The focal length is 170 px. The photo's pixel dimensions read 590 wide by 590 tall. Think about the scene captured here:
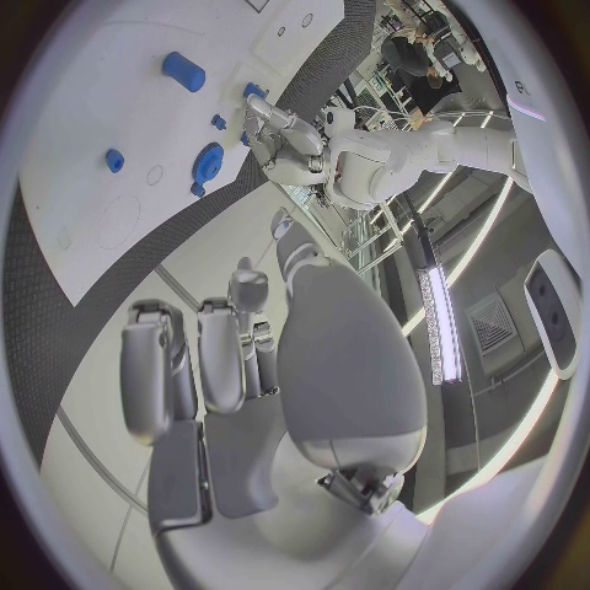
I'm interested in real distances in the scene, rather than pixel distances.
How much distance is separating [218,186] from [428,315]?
2.481 ft

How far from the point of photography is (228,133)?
0.716ft

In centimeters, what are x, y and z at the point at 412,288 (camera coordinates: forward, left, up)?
(218.4, -192.7, 9.1)

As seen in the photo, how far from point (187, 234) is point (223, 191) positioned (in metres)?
0.128

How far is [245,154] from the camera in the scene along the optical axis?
33.1 cm

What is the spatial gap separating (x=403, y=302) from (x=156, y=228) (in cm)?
283.3

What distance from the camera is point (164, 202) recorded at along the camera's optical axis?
0.197 m

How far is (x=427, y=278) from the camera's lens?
0.534 m

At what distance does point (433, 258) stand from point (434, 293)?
0.120 metres

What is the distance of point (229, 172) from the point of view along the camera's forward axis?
33.3cm

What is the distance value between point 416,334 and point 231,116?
2684 mm

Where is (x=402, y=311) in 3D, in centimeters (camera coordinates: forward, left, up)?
(218.2, -172.3, -19.7)

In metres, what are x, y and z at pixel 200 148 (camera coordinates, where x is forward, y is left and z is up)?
(0.190, 0.132, 0.177)

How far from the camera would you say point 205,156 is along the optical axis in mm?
202

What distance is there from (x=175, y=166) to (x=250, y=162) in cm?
28.5

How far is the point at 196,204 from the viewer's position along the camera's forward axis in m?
0.306

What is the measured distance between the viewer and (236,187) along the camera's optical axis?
17.67 inches

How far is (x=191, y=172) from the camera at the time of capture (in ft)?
0.693
